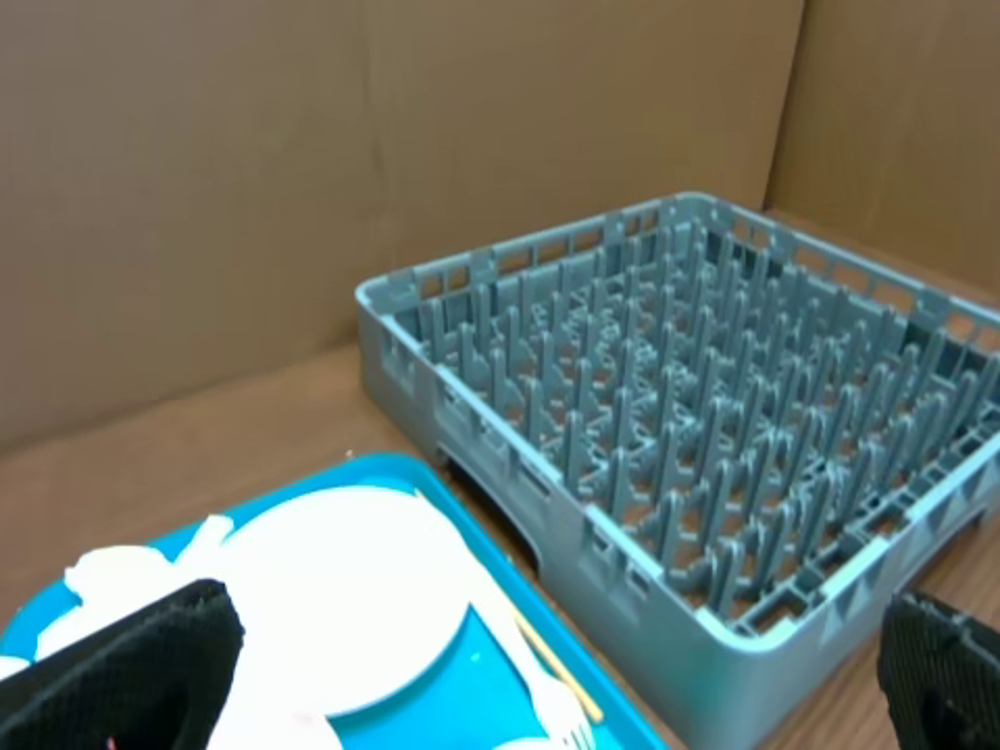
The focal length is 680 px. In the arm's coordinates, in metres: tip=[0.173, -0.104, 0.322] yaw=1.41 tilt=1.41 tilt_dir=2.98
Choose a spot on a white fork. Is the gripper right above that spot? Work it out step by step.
White fork: pixel (561, 715)
Where the gripper would land: below the picture
Gap right in the picture ≈ 0.018 m
Gap up in the picture ≈ 0.158 m
Picture right, in the arm's axes = (cos(yaw), sin(yaw)) = (cos(1.41), sin(1.41)) = (0.160, 0.987)
Picture up, in the arm's axes = (-sin(yaw), cos(yaw)) = (-0.987, 0.160)
Move = gap right × picture right + gap up × picture up = 0.018 × (0.160, 0.987) + 0.158 × (-0.987, 0.160) = (-0.153, 0.043) m
Goal = tip + move = (0.173, -0.104) + (-0.153, 0.043) = (0.020, -0.061) m
Distance to move = √((-0.153)² + 0.043²) = 0.159 m
Lined up (within 0.02 m)? 0.159 ≥ 0.02, so no
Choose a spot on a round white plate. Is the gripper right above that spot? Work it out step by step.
Round white plate: pixel (342, 571)
Where the gripper would land: below the picture
Gap right in the picture ≈ -0.141 m
Gap up in the picture ≈ 0.255 m
Picture right, in the arm's axes = (cos(yaw), sin(yaw)) = (cos(1.41), sin(1.41)) = (0.160, 0.987)
Picture up, in the arm's axes = (-sin(yaw), cos(yaw)) = (-0.987, 0.160)
Move = gap right × picture right + gap up × picture up = -0.141 × (0.160, 0.987) + 0.255 × (-0.987, 0.160) = (-0.274, -0.098) m
Goal = tip + move = (0.173, -0.104) + (-0.274, -0.098) = (-0.101, -0.202) m
Distance to move = √((-0.274)² + (-0.098)²) = 0.291 m
Lined up (within 0.02 m)? 0.291 ≥ 0.02, so no
